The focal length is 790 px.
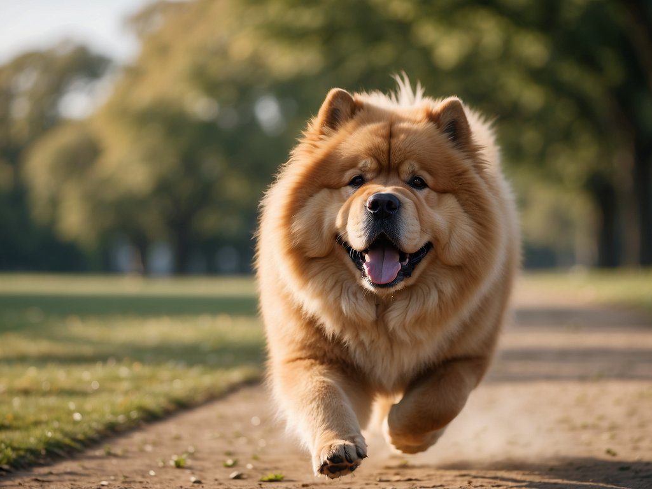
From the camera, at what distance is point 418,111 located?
16.0 ft

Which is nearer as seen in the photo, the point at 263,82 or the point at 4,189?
the point at 263,82

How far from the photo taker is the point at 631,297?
15798mm

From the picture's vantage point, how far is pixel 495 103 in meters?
26.3

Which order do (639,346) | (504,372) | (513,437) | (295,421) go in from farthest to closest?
(639,346) → (504,372) → (513,437) → (295,421)

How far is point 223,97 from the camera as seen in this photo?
37.3 meters

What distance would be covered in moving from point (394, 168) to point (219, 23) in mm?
19225

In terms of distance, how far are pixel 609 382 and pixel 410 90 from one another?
369cm

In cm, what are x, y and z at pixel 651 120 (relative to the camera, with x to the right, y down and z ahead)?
(966, -370, 2315)

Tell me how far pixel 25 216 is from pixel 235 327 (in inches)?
1718

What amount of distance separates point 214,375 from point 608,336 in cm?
610

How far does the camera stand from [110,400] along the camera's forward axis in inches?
248

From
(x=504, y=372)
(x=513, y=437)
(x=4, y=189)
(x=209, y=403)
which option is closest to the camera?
(x=513, y=437)

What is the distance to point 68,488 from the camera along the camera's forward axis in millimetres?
4029

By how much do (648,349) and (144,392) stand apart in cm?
623

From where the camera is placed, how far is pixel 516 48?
21150 millimetres

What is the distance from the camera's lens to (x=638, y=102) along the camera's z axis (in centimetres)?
2206

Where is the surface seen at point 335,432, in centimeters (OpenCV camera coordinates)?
(5, 90, 377)

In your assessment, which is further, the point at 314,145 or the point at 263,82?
the point at 263,82

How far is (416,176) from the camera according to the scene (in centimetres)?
440

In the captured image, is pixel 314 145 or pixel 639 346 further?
pixel 639 346

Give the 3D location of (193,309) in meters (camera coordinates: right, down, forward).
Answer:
(-2.84, 1.39, 17.03)

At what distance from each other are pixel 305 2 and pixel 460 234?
15763 mm
